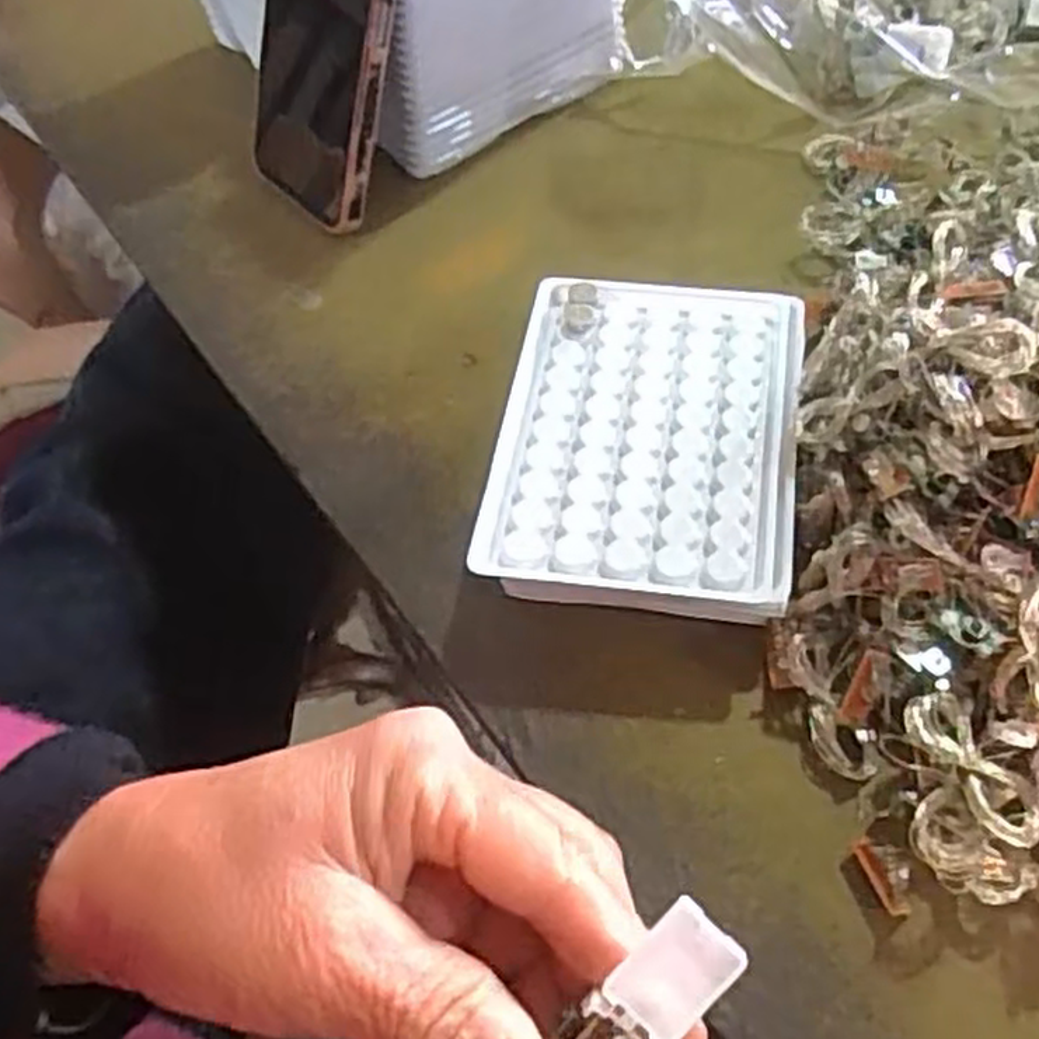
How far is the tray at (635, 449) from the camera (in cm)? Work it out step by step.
Edges: (631, 282), (631, 609)
True size: about 11.6 cm
Size in pixels = 609 - 282 = 327 px
Focal length: about 1000 px
Depth = focal length * true size / size in pixels = 1000 * 11.6 / 327 = 35.5 cm
